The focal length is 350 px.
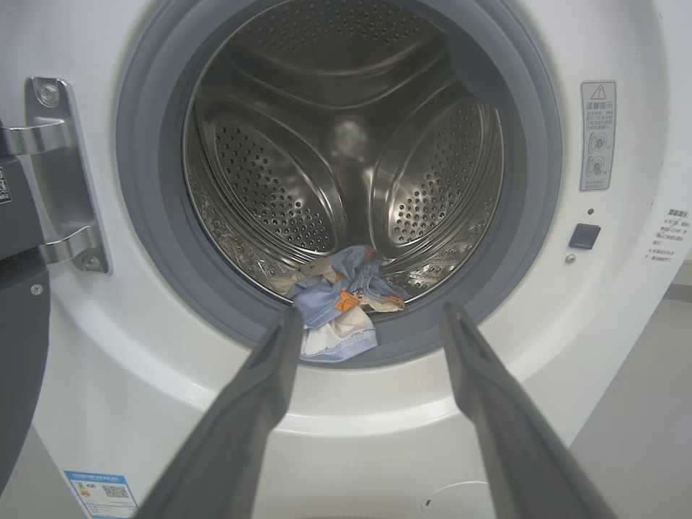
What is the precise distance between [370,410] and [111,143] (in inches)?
13.04

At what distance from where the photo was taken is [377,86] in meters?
0.558

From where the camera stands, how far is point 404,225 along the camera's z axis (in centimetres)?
64.9

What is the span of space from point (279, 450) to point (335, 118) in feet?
1.590

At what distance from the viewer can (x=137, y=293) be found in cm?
31.5

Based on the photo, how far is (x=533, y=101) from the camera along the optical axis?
9.37 inches

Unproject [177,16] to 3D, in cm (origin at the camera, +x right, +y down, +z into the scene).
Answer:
(-10.3, -14.9, 22.8)

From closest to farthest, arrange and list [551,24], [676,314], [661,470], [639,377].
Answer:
[551,24], [661,470], [639,377], [676,314]

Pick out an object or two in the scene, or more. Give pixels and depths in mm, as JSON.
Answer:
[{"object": "grey gasket", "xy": [158, 238], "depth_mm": 291}]

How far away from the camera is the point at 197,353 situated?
13.51 inches

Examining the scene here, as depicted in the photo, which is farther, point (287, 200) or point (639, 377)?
point (639, 377)

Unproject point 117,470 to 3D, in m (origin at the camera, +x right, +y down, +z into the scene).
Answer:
(-0.254, 0.235, 0.396)

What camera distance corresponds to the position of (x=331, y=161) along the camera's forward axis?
61.3cm

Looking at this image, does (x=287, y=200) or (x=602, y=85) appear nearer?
(x=602, y=85)

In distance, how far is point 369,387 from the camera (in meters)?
0.364

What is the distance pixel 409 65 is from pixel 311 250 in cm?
35.1

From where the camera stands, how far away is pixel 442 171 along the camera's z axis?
61.1 centimetres

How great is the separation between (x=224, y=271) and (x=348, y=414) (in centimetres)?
20.0
